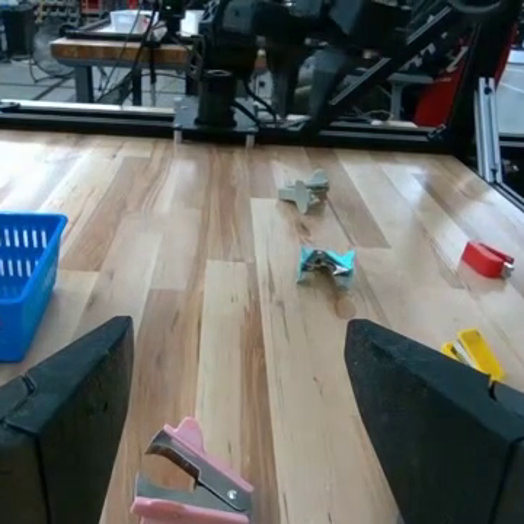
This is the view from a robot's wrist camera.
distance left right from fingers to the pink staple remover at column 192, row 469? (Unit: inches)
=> left by 0.5 inches
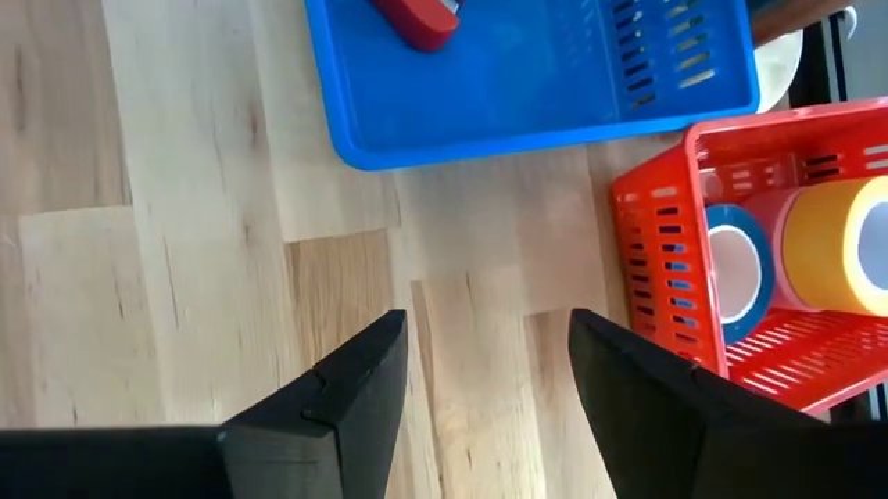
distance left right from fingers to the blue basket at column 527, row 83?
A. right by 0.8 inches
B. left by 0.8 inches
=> A
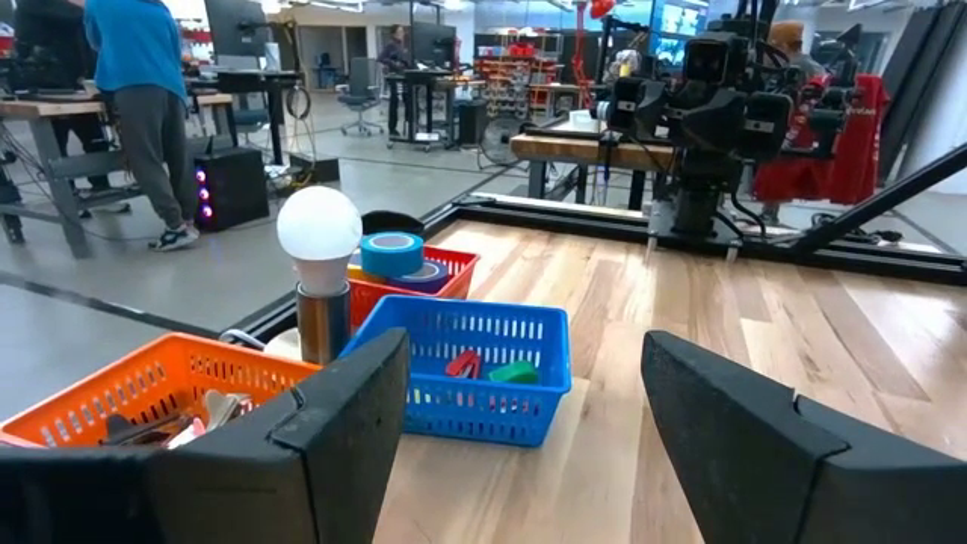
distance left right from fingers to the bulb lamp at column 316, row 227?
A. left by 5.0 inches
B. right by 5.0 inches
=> A
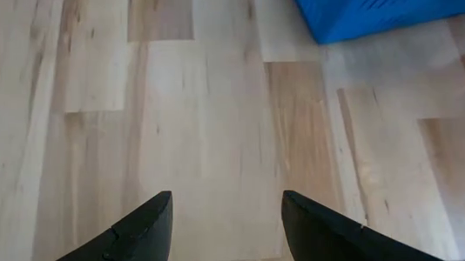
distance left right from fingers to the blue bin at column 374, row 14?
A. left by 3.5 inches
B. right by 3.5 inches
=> B
